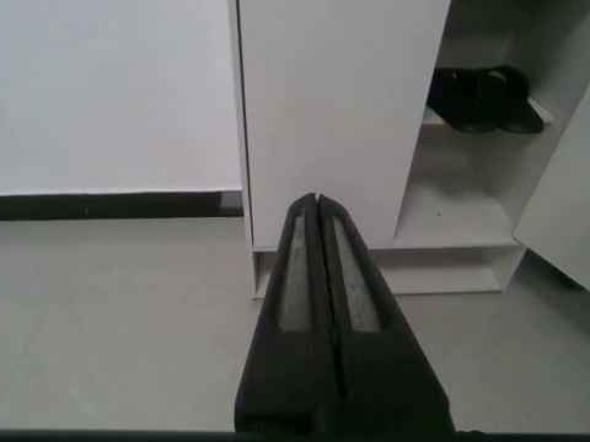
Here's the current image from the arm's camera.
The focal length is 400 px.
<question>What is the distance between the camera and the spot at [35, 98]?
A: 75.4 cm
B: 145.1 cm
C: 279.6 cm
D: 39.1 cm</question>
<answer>A</answer>
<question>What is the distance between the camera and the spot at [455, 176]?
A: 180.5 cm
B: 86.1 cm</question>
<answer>B</answer>
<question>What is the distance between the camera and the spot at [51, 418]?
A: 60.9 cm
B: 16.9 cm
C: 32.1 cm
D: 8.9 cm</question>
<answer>A</answer>
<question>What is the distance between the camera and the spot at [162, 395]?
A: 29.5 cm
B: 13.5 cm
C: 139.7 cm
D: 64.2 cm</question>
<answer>D</answer>
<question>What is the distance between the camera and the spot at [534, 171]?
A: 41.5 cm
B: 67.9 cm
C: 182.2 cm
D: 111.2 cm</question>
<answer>B</answer>
